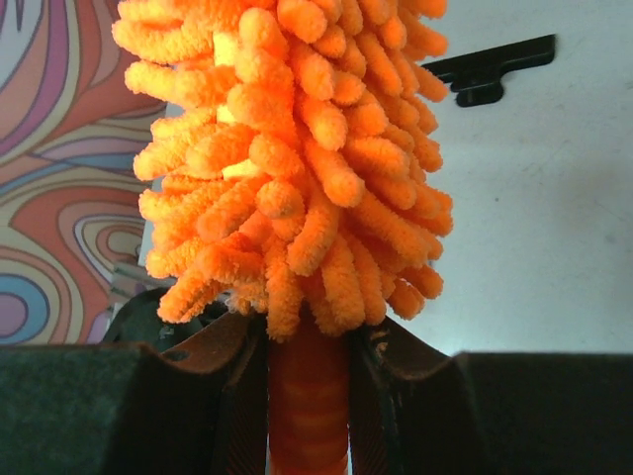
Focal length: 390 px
depth of the spot at (521, 23): 295 mm
real distance the spot at (96, 34) to the spot at (521, 23): 543 mm
depth to the spot at (608, 133): 255 mm
the spot at (332, 406) camera distance: 108 mm
depth reading for the spot at (316, 332): 105 mm
spatial distance the spot at (316, 332) to the spot at (332, 406): 22 mm
